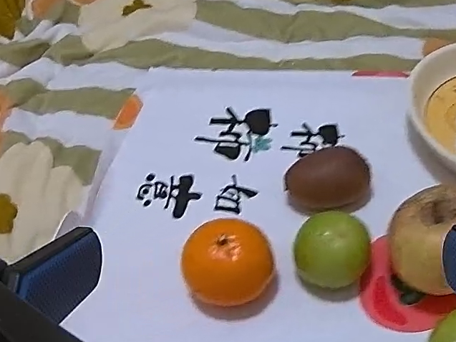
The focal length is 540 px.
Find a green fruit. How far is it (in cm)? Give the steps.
Pixel: (333, 241)
Edge pixels: (293, 249), (370, 249)
Size in pixels = 370 − 293 = 77 px
Real size ≈ 4.9 cm
Depth = focal length × real size / size in pixels = 540 × 4.9 / 77 = 34.4 cm
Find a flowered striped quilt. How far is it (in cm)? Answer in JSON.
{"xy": [30, 34], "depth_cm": 101.0}
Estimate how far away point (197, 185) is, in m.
0.43
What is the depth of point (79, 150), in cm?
76.7
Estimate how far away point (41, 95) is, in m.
0.89
